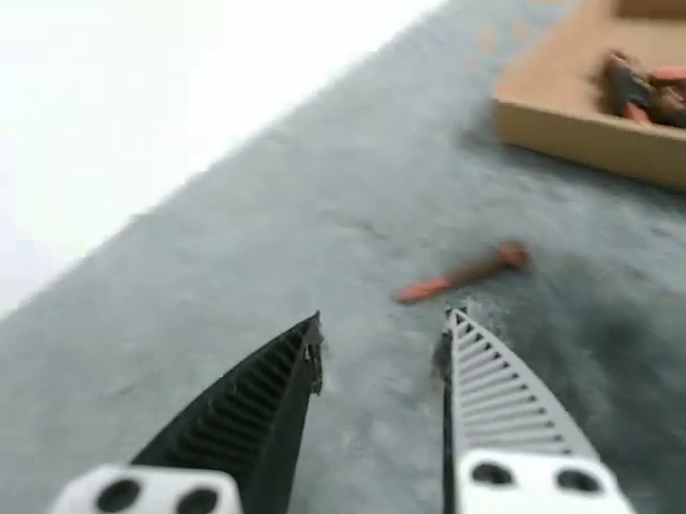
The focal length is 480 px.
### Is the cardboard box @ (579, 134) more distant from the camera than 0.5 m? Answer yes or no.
No.

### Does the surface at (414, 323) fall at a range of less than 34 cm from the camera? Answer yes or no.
Yes.

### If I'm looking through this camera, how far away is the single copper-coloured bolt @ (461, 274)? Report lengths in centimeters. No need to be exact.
27

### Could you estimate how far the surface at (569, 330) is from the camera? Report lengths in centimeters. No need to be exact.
24

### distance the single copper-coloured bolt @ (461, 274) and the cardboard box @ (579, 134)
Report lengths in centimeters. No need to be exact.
10

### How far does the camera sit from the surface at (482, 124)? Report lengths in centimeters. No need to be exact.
34

